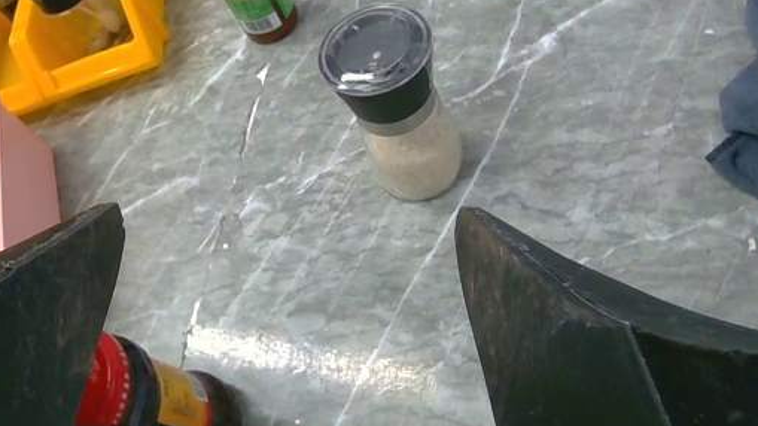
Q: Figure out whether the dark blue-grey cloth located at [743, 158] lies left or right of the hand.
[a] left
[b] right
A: b
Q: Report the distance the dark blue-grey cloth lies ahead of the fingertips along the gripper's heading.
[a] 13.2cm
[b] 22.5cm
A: a
